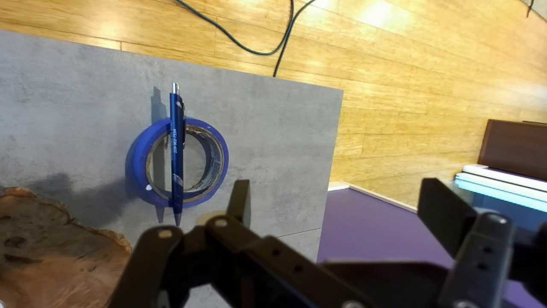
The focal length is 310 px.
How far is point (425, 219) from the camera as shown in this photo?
0.497 ft

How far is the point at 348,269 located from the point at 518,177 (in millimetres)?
3167

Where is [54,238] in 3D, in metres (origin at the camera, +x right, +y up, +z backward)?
(-0.169, -0.063, -0.240)

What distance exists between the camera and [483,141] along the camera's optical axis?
2829 millimetres

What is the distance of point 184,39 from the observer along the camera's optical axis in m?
1.083

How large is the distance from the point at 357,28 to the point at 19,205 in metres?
1.592

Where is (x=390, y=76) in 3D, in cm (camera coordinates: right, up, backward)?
(65.9, 45.5, -179.9)

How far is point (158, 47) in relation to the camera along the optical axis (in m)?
1.044

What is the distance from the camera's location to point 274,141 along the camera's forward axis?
0.416 metres

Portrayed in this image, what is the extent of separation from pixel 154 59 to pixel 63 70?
77 millimetres

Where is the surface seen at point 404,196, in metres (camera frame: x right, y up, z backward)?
(0.908, -0.285, -2.215)

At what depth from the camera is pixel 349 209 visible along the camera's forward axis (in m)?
1.497

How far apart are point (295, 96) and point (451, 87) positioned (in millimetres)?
2228

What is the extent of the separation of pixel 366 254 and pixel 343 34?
1.008m

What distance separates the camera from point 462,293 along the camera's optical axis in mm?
72

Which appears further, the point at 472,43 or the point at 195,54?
the point at 472,43

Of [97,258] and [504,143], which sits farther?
[504,143]

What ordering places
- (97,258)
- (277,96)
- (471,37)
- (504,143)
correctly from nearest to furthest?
(97,258) → (277,96) → (471,37) → (504,143)

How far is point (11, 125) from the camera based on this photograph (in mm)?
252

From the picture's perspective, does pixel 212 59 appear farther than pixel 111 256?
Yes

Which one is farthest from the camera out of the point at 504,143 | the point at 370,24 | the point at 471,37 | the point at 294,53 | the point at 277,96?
the point at 504,143

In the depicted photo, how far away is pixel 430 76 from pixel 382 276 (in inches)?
88.59

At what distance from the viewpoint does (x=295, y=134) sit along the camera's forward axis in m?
0.433
